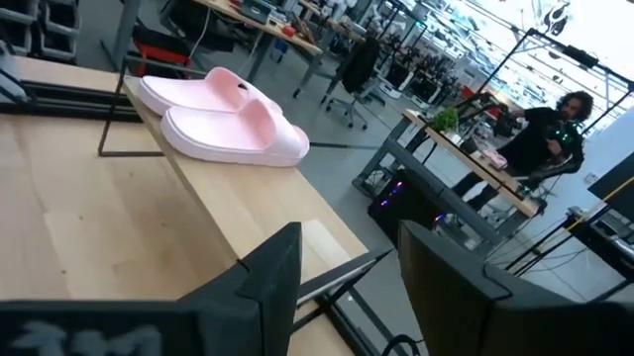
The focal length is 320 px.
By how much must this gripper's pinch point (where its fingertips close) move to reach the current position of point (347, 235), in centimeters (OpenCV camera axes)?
(3.0, 6.0, 33.3)

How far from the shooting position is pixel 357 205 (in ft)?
9.006

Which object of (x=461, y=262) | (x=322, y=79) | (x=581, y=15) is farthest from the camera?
(x=322, y=79)

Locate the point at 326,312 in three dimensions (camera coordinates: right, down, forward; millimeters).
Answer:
(13, 216, 512)

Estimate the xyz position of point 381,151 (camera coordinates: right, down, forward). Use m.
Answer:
(0.585, -0.250, 2.927)

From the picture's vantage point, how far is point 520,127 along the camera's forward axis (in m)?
2.646

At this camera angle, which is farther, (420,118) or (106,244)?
(420,118)

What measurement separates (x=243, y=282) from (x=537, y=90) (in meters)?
3.515

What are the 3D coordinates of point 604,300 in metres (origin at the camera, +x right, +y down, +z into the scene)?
(2.044, 0.865, 2.252)

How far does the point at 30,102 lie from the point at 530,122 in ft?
10.093

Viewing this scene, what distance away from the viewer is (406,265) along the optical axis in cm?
9.5

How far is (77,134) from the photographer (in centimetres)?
52.2

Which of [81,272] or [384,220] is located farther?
[384,220]

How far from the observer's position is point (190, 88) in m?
0.473

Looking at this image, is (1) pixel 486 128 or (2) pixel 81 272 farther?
(1) pixel 486 128

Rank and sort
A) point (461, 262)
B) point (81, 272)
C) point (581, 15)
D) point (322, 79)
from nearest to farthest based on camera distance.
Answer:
point (461, 262), point (81, 272), point (581, 15), point (322, 79)

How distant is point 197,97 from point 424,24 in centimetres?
443.4

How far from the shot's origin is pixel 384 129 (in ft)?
15.631

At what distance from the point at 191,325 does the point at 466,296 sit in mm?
54

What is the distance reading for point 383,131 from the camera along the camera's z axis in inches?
188.57

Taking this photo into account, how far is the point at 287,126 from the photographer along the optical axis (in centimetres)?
49.7

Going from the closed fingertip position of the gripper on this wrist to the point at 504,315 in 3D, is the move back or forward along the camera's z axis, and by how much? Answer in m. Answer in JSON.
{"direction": "back", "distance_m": 0.056}

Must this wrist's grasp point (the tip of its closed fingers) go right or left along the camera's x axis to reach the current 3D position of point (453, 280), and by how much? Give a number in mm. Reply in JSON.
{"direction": "right", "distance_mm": 19}

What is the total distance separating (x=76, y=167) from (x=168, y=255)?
0.652ft

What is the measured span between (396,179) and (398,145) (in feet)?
1.264

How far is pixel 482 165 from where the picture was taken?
2.438 meters

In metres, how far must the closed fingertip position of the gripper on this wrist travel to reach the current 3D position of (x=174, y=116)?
0.352
